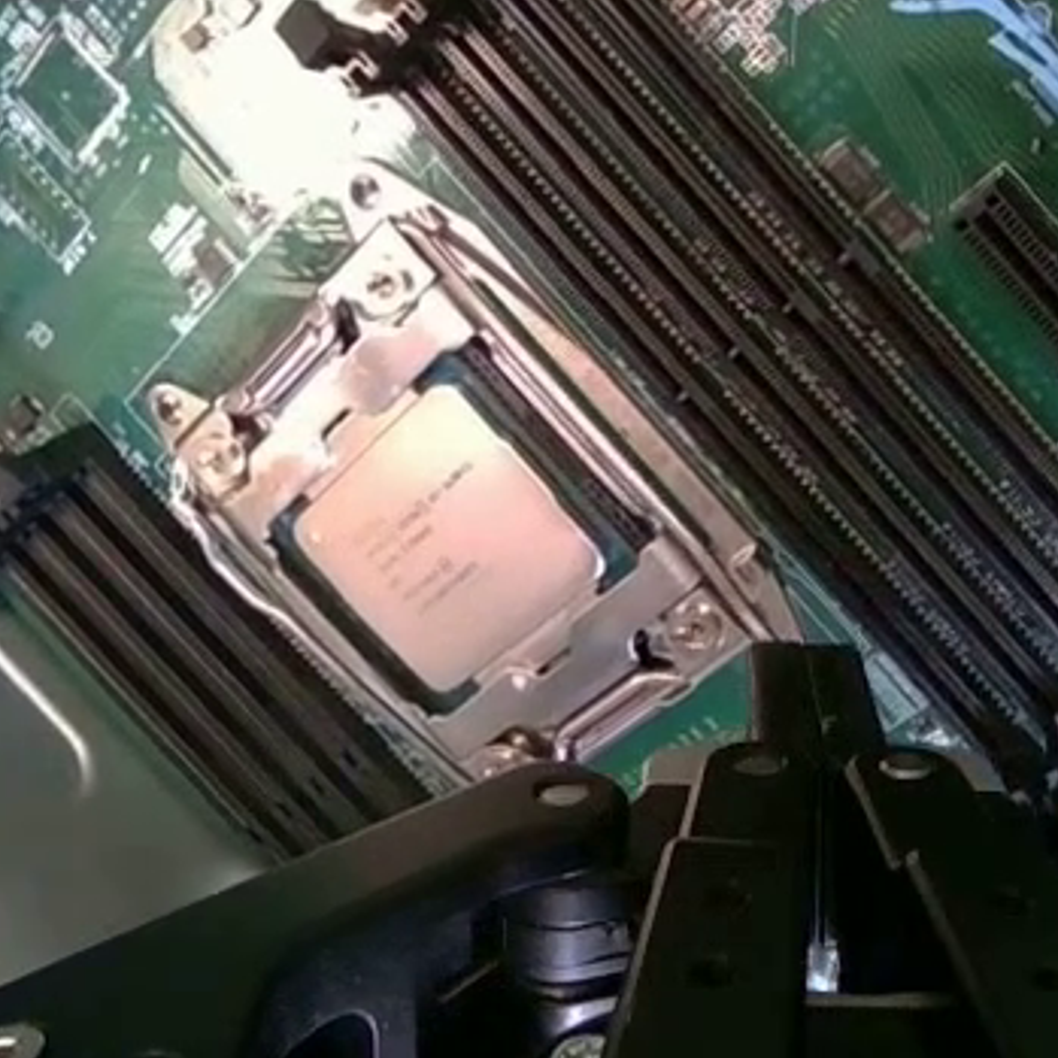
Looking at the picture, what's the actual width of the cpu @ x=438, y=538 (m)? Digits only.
0.039
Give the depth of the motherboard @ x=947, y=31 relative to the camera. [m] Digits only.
0.150
